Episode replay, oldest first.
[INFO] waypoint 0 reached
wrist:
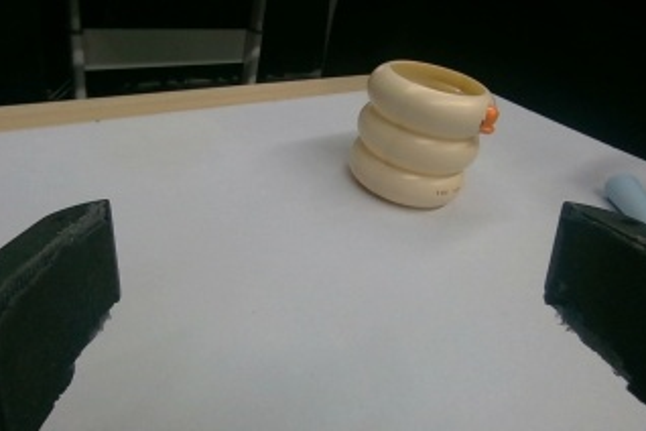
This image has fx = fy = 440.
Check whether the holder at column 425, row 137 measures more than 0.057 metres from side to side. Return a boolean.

True

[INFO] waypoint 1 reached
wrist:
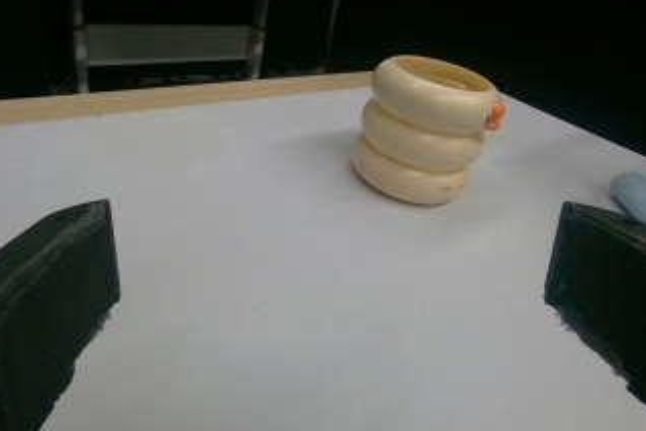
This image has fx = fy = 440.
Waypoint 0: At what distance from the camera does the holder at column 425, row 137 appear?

Around 0.333 metres

